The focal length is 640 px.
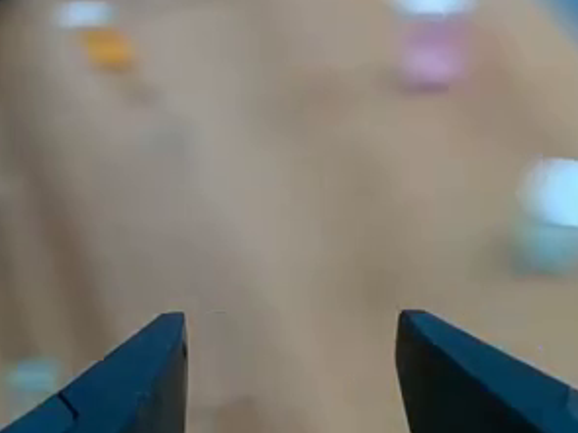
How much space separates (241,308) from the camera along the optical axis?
298 mm

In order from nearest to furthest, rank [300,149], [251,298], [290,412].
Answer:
[290,412] < [251,298] < [300,149]

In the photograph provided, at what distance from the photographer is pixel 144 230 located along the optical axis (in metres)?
0.36

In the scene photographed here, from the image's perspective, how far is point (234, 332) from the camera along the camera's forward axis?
0.963 feet

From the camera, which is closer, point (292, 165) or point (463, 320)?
point (463, 320)

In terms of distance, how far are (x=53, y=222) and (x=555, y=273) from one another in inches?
13.32

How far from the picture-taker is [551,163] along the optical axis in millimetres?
299

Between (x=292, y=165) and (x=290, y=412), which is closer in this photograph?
(x=290, y=412)

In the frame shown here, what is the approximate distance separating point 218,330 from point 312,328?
1.75 inches

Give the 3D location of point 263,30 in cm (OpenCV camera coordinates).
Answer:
(-1.5, -10.4, 35.6)

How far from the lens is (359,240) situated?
0.984 feet

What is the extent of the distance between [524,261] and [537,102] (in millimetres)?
80

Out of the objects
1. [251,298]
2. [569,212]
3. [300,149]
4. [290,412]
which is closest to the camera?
[569,212]

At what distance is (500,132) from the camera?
309mm

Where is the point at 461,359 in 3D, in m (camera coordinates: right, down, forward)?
(0.023, 0.019, 0.086)

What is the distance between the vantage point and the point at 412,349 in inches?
3.91

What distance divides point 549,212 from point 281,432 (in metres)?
0.14

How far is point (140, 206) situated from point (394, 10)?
18.2 cm

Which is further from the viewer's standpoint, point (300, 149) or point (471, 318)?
point (300, 149)

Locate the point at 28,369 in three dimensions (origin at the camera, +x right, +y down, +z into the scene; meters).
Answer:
(-0.193, 0.113, 0.456)

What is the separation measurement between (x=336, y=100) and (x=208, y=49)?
82mm

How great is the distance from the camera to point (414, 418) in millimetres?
99

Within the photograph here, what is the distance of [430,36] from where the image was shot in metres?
0.29
